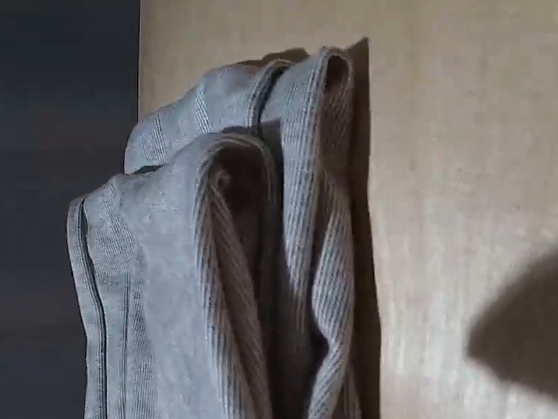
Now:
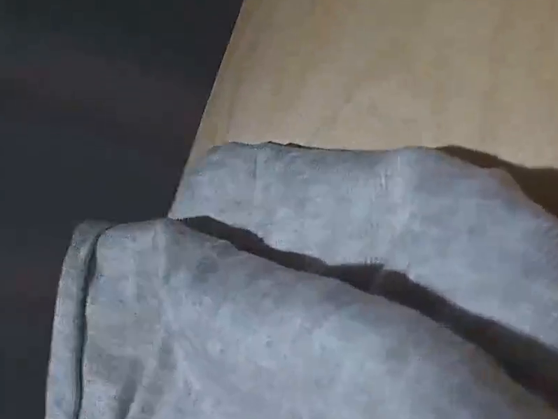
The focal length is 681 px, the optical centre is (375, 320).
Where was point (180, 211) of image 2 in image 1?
[129, 168]
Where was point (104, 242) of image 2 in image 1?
[87, 204]
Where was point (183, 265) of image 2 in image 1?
[128, 192]
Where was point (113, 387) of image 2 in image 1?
[118, 296]
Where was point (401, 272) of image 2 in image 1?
[207, 134]
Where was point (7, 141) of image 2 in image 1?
[26, 196]
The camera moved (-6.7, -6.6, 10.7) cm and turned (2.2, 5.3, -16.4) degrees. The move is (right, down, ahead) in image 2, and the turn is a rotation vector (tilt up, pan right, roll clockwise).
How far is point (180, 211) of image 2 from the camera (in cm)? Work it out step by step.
Same point in image 1: (129, 168)
Lens distortion: small
Corrected for the turn = (129, 168) rotated by (-2.2, -5.3, 16.4) degrees = (110, 116)
Disparity in y = 116 − 211 = -95 px
Pixels from centre = 116 − 320 = -204 px
Depth = (focal length × move down − pixels from centre × move ahead) / disparity = (681 × (-6.6) − (-204) × 10.7) / (-95) = (-4494.6 − (-2182.8)) / (-95) = -2311.8 / (-95) = 24.3 cm
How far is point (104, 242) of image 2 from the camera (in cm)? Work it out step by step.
Same point in image 1: (87, 204)
Lens distortion: too large to triangulate
Estimated depth ≈ 23.3 cm
